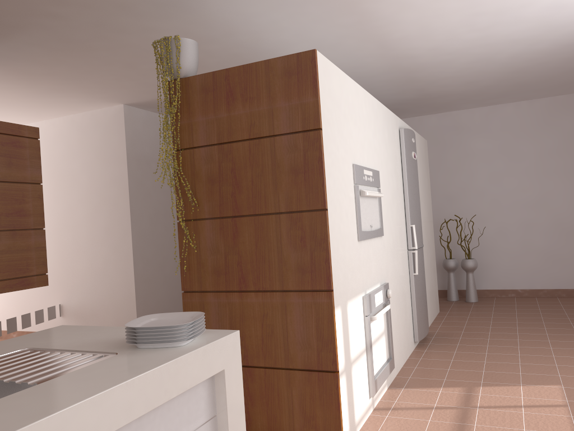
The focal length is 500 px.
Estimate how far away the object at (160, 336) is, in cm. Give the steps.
Edges: (126, 340), (203, 332)
True size: about 24.4 cm
Size in pixels = sqrt((203 - 126)^2 + (340 - 332)^2) = 77 px
Distance = focal length * true size / size in pixels = 500 * 24.4 / 77 = 158.4 cm
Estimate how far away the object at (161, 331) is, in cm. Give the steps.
Edges: (126, 336), (205, 327)
True size: about 25.2 cm
Size in pixels = sqrt((205 - 126)^2 + (336 - 327)^2) = 80 px
Distance = focal length * true size / size in pixels = 500 * 25.2 / 80 = 157.5 cm
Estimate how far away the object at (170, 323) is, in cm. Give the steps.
Edges: (125, 325), (204, 319)
True size: about 24.9 cm
Size in pixels = sqrt((204 - 125)^2 + (325 - 319)^2) = 79 px
Distance = focal length * true size / size in pixels = 500 * 24.9 / 79 = 157.6 cm
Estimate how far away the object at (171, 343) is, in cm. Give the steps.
Edges: (133, 344), (201, 333)
True size: about 21.5 cm
Size in pixels = sqrt((201 - 133)^2 + (344 - 333)^2) = 69 px
Distance = focal length * true size / size in pixels = 500 * 21.5 / 69 = 155.8 cm
